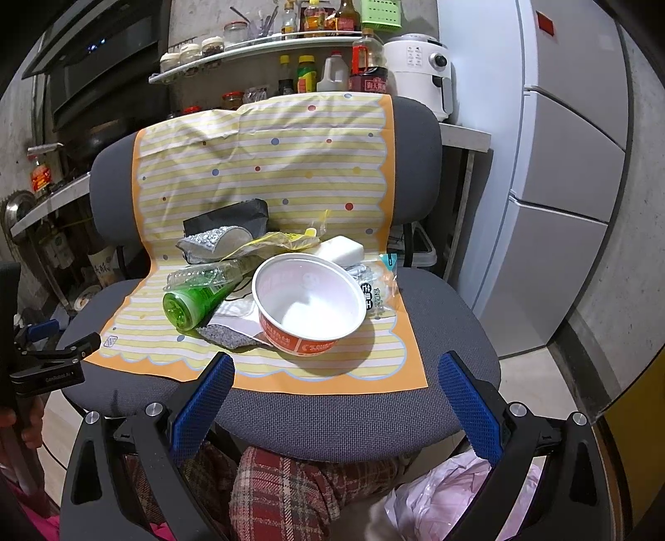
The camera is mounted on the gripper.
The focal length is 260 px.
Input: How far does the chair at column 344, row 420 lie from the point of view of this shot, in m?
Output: 0.26 m
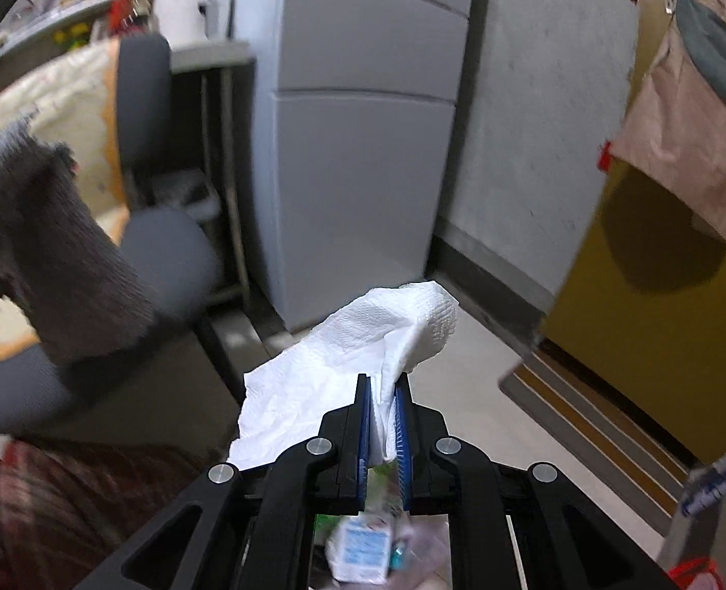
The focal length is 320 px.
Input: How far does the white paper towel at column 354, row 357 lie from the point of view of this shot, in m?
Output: 0.13 m
